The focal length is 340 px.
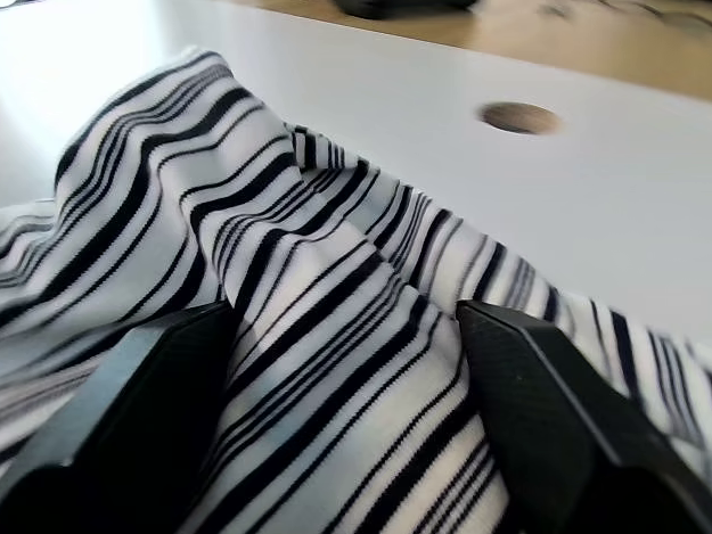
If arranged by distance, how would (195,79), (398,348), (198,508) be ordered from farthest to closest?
(195,79)
(398,348)
(198,508)

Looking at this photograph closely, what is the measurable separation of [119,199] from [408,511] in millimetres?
117

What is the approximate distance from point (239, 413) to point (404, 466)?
4.0cm

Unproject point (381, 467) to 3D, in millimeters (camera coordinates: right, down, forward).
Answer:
(5, 43, 71)

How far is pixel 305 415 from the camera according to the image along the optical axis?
0.255 feet

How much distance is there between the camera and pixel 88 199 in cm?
10.8

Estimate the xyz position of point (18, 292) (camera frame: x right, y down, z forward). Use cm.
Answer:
(-9.6, 0.7, 9.6)

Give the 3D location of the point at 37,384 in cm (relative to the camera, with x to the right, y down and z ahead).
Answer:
(-7.8, 2.9, 8.2)

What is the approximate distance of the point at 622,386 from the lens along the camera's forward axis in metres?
0.085

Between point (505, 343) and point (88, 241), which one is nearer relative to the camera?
point (505, 343)

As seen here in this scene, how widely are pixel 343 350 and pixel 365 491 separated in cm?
3.1

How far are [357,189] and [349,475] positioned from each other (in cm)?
10.0

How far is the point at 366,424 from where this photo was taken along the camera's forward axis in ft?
0.251

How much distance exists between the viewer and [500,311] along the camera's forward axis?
82 millimetres

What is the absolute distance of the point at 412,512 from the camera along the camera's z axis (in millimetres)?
67

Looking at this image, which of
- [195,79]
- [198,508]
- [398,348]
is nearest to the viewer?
[198,508]

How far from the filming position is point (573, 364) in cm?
6.1

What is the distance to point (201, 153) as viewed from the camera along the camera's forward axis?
115 millimetres

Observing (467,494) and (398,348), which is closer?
(467,494)

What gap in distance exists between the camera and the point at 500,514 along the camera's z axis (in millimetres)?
65

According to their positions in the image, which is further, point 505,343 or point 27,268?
point 27,268

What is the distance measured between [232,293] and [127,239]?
0.040 m

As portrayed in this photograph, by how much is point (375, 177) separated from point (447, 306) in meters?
0.067
